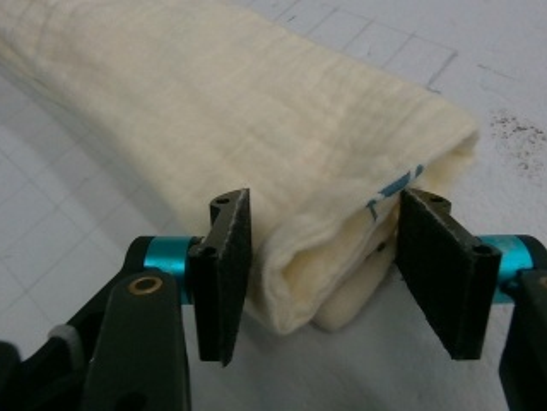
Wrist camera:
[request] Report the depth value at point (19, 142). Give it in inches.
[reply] 6.1 in
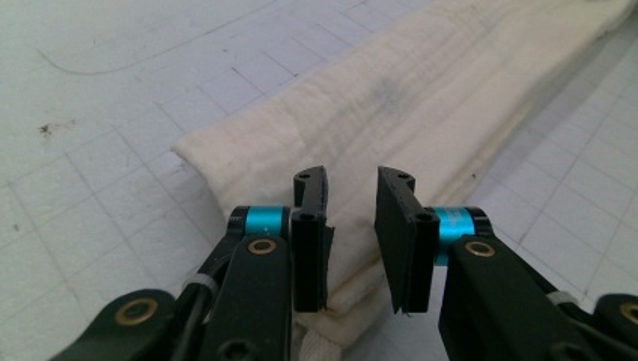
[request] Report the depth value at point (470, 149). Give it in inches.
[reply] 5.4 in
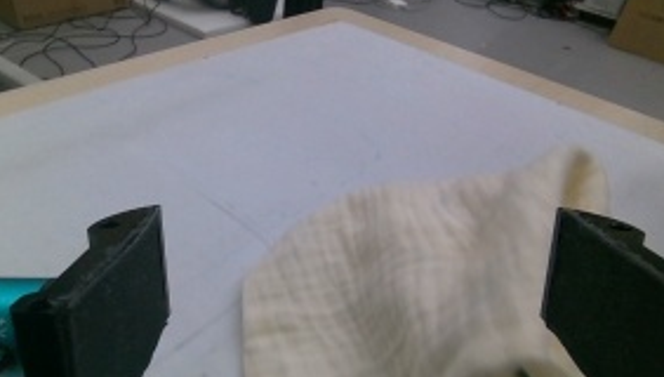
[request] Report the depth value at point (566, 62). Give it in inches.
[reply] 100.9 in
